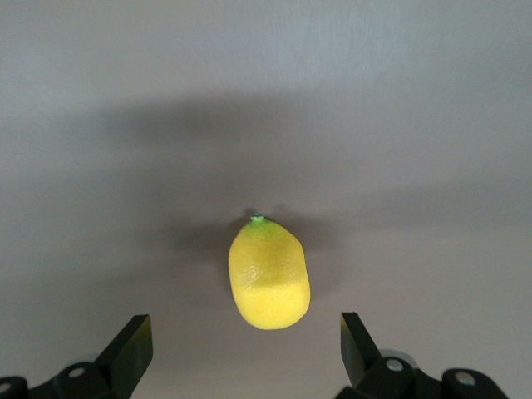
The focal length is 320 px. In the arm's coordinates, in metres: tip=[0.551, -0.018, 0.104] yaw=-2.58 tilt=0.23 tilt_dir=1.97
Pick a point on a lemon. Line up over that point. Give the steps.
Lemon: pixel (268, 273)
Spot straight below the gripper: (254, 261)
Offset right in the picture ~ 0.010 m
Offset up in the picture ~ -0.007 m
Picture right, in the arm's axes = (cos(yaw), sin(yaw)) = (cos(-2.58), sin(-2.58)) = (-0.846, -0.533)
Picture up, in the arm's axes = (-sin(yaw), cos(yaw)) = (0.533, -0.846)
Move = offset right * picture right + offset up * picture up = 0.010 * (-0.846, -0.533) + (-0.007) * (0.533, -0.846) = (-0.012, 0.001) m
New position = tip + move = (0.551, -0.018) + (-0.012, 0.001) = (0.539, -0.017) m
Distance to move = sqrt((-0.012)**2 + 0.001**2) = 0.012 m
Lined up to begin with (within 0.02 m)? 0.012 < 0.02, so yes
